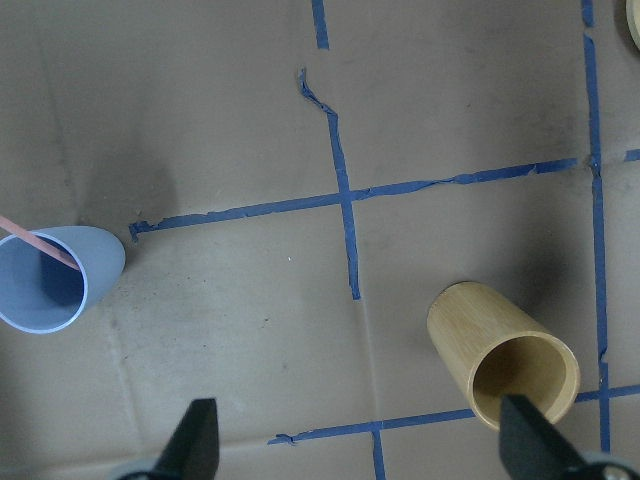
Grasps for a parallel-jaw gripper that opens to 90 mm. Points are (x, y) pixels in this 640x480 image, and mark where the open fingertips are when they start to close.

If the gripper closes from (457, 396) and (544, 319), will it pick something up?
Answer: Yes

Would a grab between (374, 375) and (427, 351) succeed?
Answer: No

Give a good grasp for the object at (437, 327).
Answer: [[460, 398], [552, 327]]

